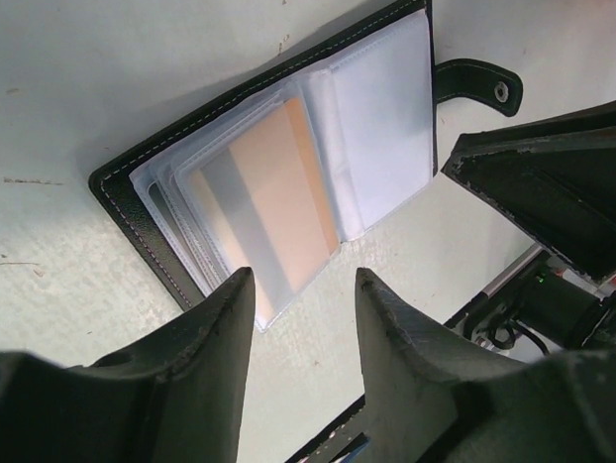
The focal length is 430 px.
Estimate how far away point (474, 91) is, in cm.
20.9
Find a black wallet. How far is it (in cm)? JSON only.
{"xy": [269, 177], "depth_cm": 16.6}
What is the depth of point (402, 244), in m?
0.28
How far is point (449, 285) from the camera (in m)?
0.35
